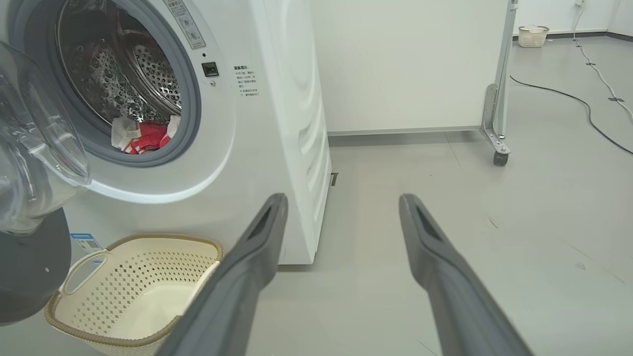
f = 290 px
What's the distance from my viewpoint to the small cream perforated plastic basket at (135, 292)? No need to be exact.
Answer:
62cm
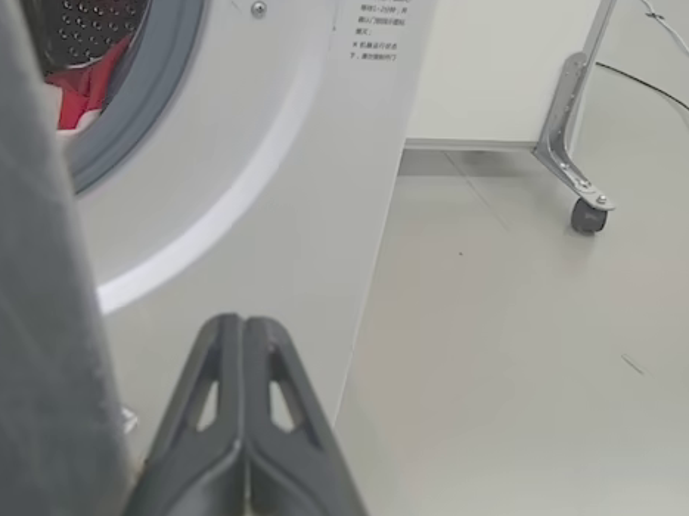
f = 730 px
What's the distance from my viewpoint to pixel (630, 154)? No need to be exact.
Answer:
138cm
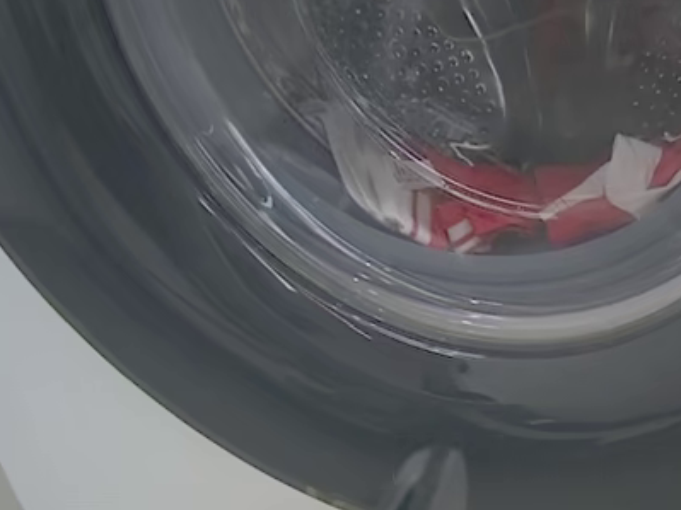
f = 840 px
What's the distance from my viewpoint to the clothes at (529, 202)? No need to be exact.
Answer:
42cm
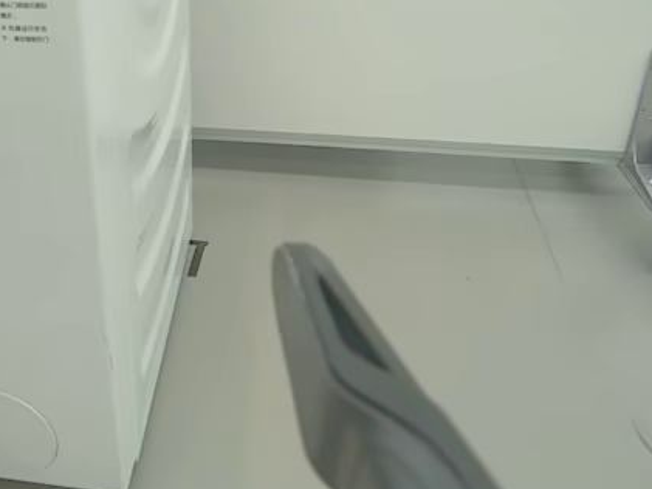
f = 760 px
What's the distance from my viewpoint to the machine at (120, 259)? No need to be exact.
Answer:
51cm
